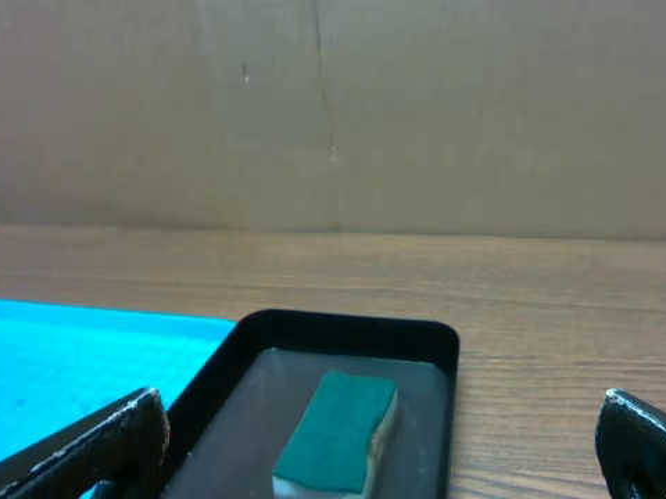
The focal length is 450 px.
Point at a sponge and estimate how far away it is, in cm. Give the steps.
Position in the image: (332, 456)
Edge pixels: (297, 427), (381, 453)
Apparent size = √((381 − 297)² + (453 − 427)²) = 88 px
Physical size ≈ 5.7 cm
Distance = focal length × physical size ÷ apparent size = 450 × 5.7 ÷ 88 = 29.1 cm
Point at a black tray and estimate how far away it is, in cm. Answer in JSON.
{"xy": [236, 410], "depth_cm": 34.4}
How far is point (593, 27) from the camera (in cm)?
49.2
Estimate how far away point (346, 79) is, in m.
0.564
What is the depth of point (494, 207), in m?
0.612
